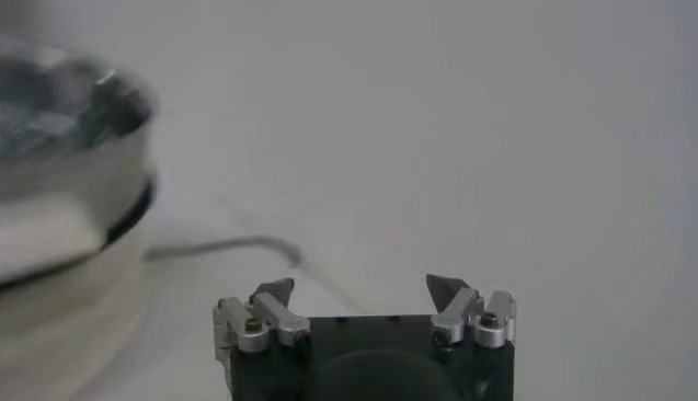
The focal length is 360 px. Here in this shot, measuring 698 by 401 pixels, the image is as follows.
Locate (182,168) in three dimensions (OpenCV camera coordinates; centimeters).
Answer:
(-30.5, -5.9, 66.2)

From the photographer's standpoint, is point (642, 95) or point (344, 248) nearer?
point (642, 95)

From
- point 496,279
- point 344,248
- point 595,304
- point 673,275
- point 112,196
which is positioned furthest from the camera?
point 344,248

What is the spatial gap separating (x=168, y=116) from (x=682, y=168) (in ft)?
2.320

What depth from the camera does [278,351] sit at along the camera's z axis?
0.143 metres

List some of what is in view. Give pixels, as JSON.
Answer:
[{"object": "thin cable", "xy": [241, 242]}]

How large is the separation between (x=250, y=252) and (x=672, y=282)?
0.460 meters

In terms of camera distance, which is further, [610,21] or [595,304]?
[595,304]

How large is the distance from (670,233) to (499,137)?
0.149m

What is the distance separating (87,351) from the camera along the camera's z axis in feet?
0.947

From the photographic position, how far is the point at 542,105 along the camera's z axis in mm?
303

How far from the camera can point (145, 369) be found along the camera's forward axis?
0.331 metres

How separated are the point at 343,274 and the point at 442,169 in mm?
201

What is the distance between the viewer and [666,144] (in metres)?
0.262

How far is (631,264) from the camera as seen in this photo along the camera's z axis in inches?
11.42

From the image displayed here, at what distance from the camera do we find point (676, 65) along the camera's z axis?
0.251 meters

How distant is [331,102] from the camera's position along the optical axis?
1.415 feet

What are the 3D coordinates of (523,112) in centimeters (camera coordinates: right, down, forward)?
(15.2, -7.7, 31.3)
